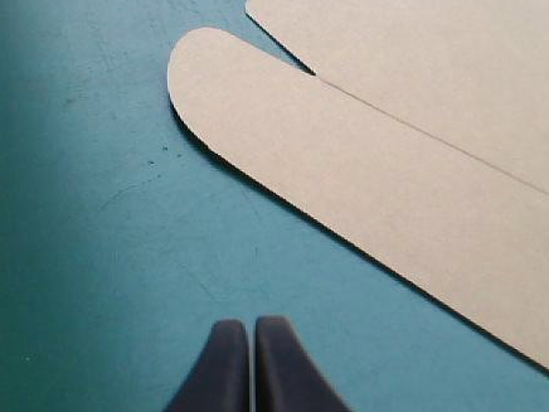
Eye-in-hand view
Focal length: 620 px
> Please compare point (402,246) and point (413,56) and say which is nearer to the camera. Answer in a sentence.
Between point (402,246) and point (413,56), the one closer to the camera is point (402,246).
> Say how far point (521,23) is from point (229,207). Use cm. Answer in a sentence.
A string stretched from point (521,23) to point (229,207) would measure 26.3 centimeters.
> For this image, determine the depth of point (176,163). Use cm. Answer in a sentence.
The camera sees point (176,163) at a depth of 36.2 centimeters.
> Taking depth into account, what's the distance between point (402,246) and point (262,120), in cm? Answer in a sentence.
Point (402,246) and point (262,120) sit about 12.2 centimeters from each other.
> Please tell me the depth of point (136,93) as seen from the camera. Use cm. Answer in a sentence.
The depth at point (136,93) is 40.4 centimeters.
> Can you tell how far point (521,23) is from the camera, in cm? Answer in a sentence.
Along the camera's viewing axis, point (521,23) is 45.3 centimeters out.
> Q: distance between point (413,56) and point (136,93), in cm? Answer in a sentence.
The distance from point (413,56) to point (136,93) is 18.8 centimeters.
